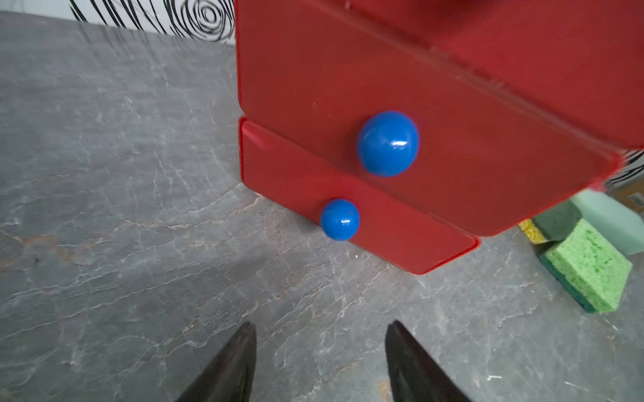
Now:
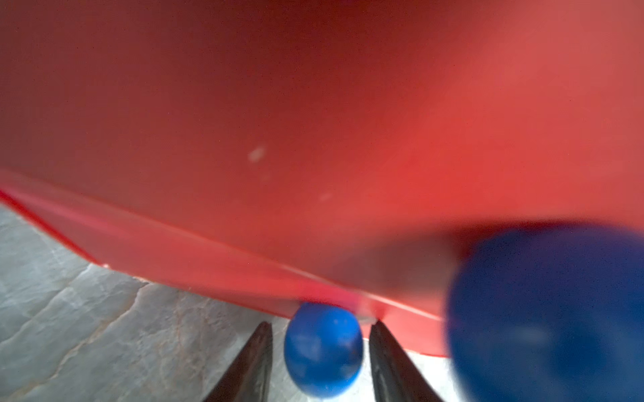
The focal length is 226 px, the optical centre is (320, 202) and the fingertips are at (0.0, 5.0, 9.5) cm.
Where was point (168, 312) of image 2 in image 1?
[268, 209]
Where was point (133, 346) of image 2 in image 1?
[253, 218]
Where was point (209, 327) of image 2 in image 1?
[285, 221]
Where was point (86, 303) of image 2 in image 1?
[237, 197]
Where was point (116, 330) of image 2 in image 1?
[248, 210]
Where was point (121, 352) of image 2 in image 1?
[249, 219]
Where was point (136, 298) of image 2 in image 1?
[255, 201]
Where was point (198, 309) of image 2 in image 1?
[280, 212]
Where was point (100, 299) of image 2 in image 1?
[242, 197]
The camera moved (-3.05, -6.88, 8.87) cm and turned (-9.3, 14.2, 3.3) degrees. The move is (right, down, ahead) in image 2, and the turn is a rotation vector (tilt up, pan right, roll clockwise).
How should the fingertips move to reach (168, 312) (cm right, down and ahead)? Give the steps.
Same point in image 1: (268, 209)
Lens distortion: small
Corrected for the turn = (268, 209) rotated by (9.3, -14.2, -3.3) degrees = (203, 176)
Disparity in y = 176 - 312 = -136 px
Pixels from centre = 176 - 202 = -26 px
Depth = (focal length * move down - pixels from centre * move ahead) / disparity = (226 * (-6.88) - (-26) * 8.87) / (-136) = (-1554.88 - (-230.62)) / (-136) = -1324.26 / (-136) = 9.7 cm
Right of the camera ≈ -6.5 cm
Down from the camera ≈ 4.4 cm
Offset = (right, down, depth) - fingertips = (-6.5, 4.4, 9.7) - (0.0, 5.0, 9.5) = (-6.5, -0.6, 0.2) cm
Between the fingers? no
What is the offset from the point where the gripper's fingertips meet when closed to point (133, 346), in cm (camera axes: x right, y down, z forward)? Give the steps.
Same point in image 1: (253, 218)
Lens distortion: small
Corrected for the turn = (253, 218) rotated by (9.3, -14.2, -3.3) degrees = (186, 187)
Disparity in y = 187 - 346 = -159 px
Pixels from centre = 187 - 202 = -15 px
Depth = (focal length * move down - pixels from centre * move ahead) / disparity = (226 * (-6.88) - (-15) * 8.87) / (-159) = (-1554.88 - (-133.05)) / (-159) = -1421.83 / (-159) = 8.9 cm
Right of the camera ≈ -7.4 cm
Down from the camera ≈ 5.3 cm
Offset = (right, down, depth) - fingertips = (-7.4, 5.3, 8.9) - (0.0, 5.0, 9.5) = (-7.4, 0.3, -0.6) cm
Between the fingers? no
